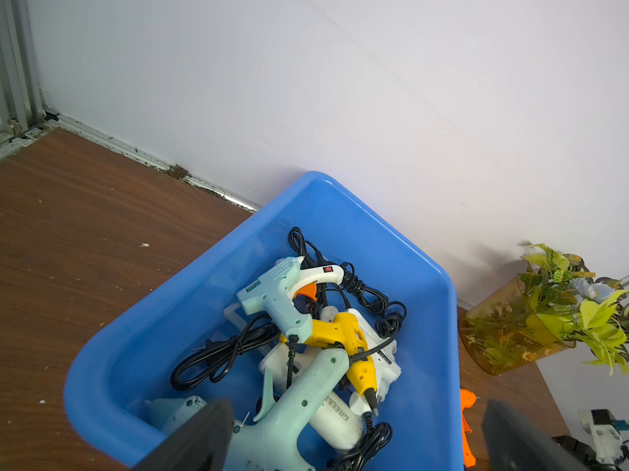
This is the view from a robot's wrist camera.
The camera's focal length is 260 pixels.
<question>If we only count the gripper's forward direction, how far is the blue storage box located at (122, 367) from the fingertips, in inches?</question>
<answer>About 2.4 inches, forward only.</answer>
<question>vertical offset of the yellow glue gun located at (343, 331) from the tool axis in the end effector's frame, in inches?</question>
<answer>The up/down move of the end effector in its own frame that lines it up with the yellow glue gun located at (343, 331) is 5.8 inches down.</answer>
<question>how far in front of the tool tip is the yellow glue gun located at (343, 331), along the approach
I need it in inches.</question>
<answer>7.8 inches forward.</answer>
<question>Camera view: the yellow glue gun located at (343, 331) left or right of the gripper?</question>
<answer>I'm going with left.</answer>
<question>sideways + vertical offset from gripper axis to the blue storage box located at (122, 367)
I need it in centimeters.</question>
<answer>Move 15.2 centimeters to the left and 5.2 centimeters down.</answer>
